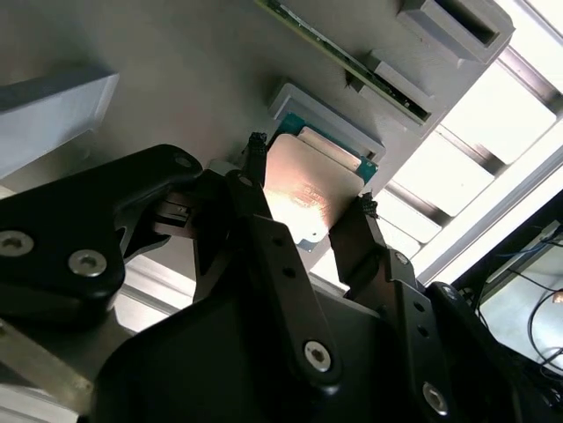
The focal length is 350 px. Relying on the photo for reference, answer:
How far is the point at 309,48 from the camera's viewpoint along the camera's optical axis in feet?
0.51

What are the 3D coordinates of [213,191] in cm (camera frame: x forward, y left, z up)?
(11.0, 2.1, 0.6)

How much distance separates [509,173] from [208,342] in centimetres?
19.4

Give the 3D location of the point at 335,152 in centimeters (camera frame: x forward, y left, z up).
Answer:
(14.0, -2.2, 2.3)

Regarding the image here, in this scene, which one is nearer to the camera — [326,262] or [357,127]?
[357,127]

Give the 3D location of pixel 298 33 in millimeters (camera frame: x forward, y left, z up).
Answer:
(153, -8, 78)

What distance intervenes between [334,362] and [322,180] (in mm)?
90

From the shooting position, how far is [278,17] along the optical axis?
141 mm

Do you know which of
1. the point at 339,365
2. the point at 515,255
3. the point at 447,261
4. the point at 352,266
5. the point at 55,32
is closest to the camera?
the point at 339,365

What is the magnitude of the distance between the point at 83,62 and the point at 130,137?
0.128ft

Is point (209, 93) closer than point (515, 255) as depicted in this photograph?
Yes

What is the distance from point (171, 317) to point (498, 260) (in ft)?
3.80

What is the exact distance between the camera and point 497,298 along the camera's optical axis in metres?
1.17

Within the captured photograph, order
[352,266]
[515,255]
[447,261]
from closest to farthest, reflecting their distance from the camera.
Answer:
[352,266] → [447,261] → [515,255]

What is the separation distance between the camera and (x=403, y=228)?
0.21 m

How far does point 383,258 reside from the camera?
0.393ft

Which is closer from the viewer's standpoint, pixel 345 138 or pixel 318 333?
pixel 318 333

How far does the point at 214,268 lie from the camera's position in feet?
0.32

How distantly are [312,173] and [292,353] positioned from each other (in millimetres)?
92

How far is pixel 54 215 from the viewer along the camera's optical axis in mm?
69

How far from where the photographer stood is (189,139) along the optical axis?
178 mm

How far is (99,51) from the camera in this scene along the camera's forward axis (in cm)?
15.9

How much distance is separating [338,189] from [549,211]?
3.380 ft
